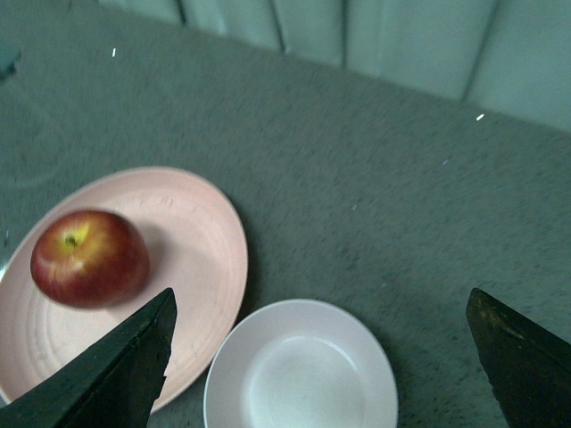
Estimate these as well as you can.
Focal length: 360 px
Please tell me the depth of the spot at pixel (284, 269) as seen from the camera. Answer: About 32.9 centimeters.
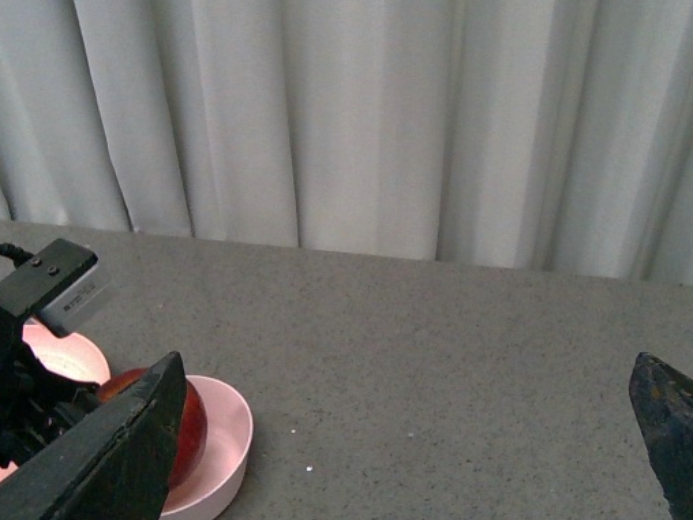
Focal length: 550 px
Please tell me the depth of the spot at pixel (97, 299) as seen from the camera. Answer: About 29.9 centimeters.
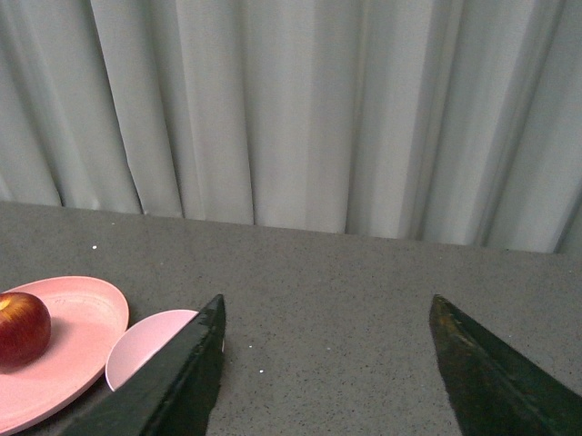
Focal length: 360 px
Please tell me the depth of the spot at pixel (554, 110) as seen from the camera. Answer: About 55.7 centimeters.
